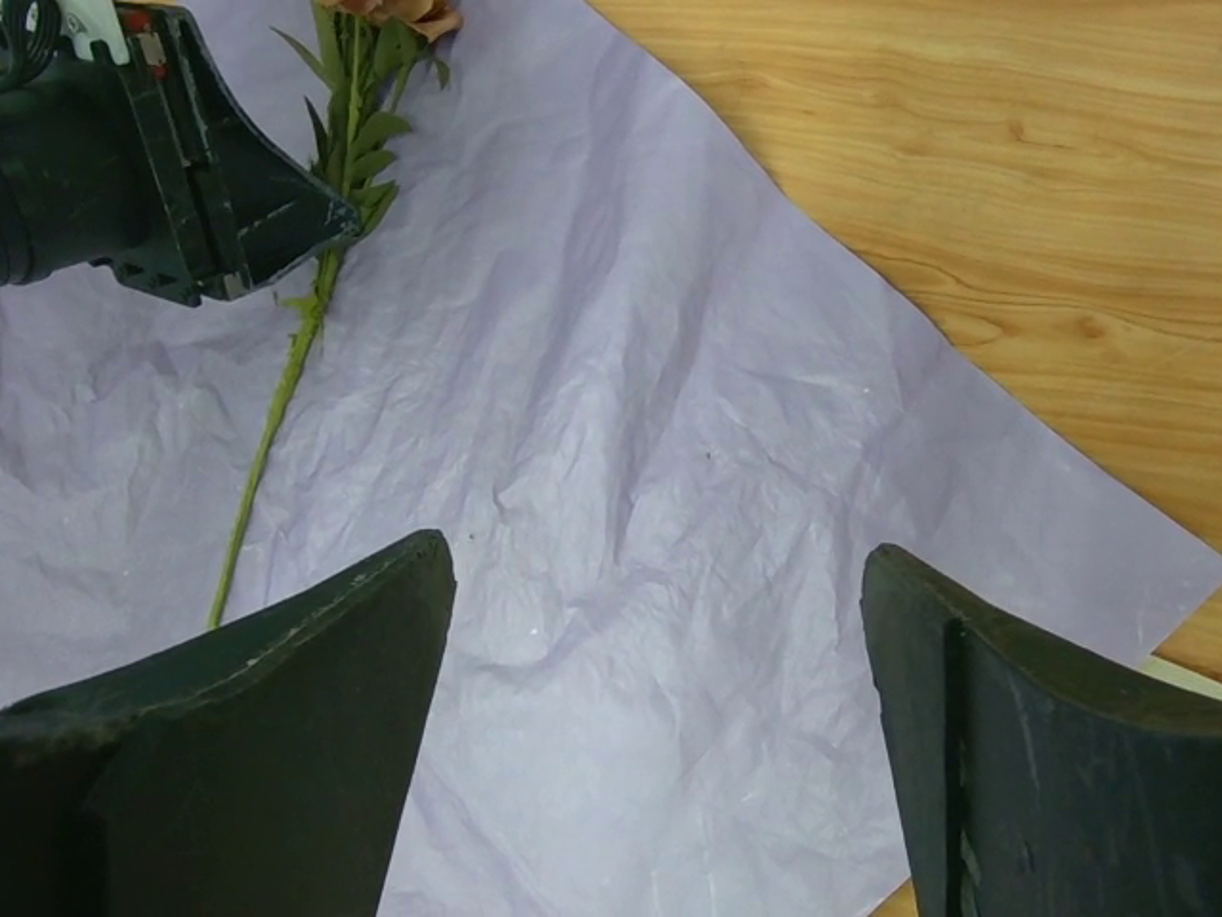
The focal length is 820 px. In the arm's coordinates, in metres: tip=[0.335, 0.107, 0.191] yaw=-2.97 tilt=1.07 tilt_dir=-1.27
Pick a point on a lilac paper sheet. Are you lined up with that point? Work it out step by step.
Lilac paper sheet: pixel (631, 390)
Going straight down, the gripper lands at: (778, 576)
Gap right in the image ~ -0.058 m
Gap up in the image ~ 0.074 m
Image right, in the arm's axes = (cos(yaw), sin(yaw)) = (cos(-2.97), sin(-2.97)) = (-0.985, -0.171)
Image up, in the arm's axes = (-sin(yaw), cos(yaw)) = (0.171, -0.985)
Move = gap right * image right + gap up * image up = -0.058 * (-0.985, -0.171) + 0.074 * (0.171, -0.985) = (0.070, -0.063) m
New position = tip + move = (0.335, 0.107) + (0.070, -0.063) = (0.405, 0.044) m
Distance to move = sqrt(0.070**2 + (-0.063)**2) = 0.094 m
Lined up (within 0.02 m)? 0.094 >= 0.02, so no
